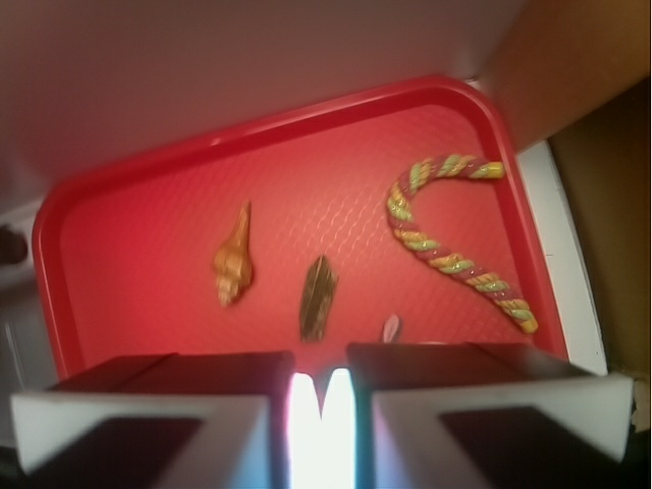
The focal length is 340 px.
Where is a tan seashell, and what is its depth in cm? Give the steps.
Position in the image: (231, 262)
Opposite edges: (215, 254), (247, 253)
Span in the image = √((247 − 215)² + (254 − 253)²) = 32 px
Real span ≈ 2.5 cm
Distance from the camera = focal length × real span ÷ span in the image = 340 × 2.5 ÷ 32 = 26.6 cm
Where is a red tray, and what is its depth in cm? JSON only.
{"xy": [129, 233], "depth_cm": 28.8}
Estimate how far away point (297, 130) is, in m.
0.27
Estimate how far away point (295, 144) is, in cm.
27.8
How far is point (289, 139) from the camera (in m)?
0.28
